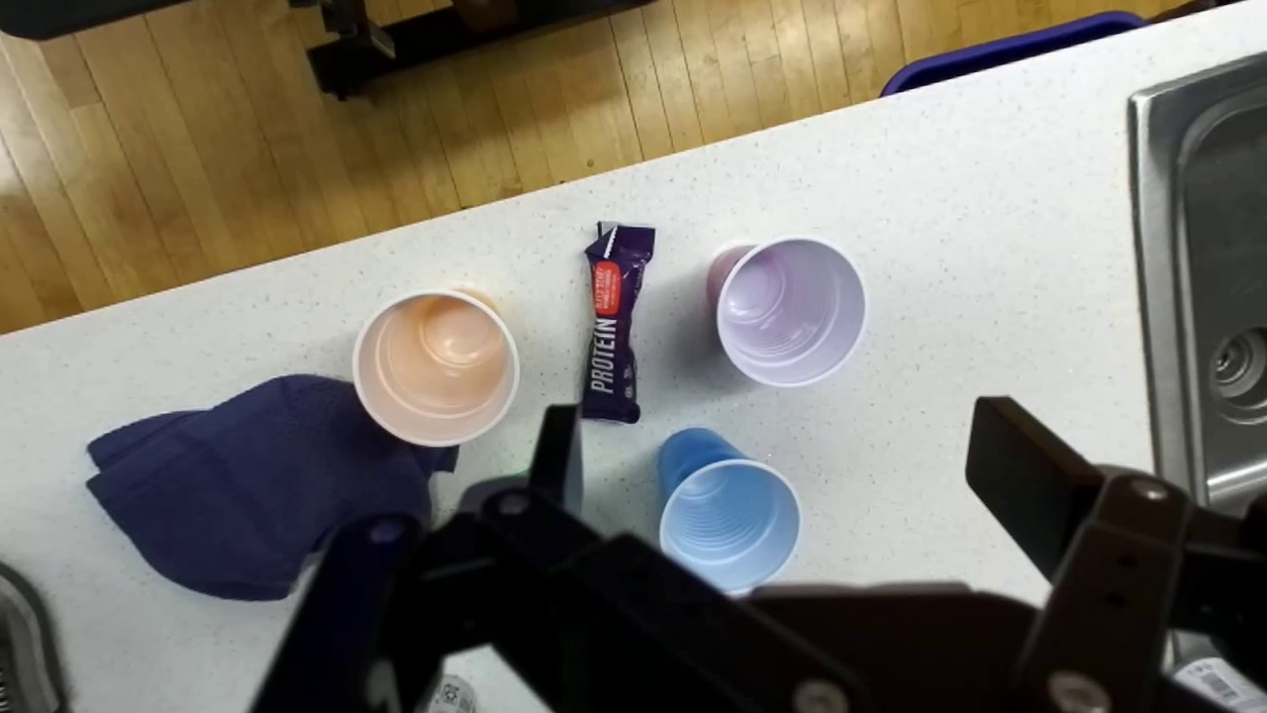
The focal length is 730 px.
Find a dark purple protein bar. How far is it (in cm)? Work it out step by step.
Location: (618, 254)
Opposite edges: (605, 419), (621, 225)
Size in the image = √((621 - 605)² + (419 - 225)²) = 195 px
Physical size ≈ 13.9 cm
Depth = focal length · physical size / size in the image = 730 · 13.9 / 195 = 52.0 cm
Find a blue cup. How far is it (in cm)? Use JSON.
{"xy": [728, 498], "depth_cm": 52.2}
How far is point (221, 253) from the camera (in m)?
1.336
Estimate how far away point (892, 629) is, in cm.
9.0
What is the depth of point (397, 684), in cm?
9.2
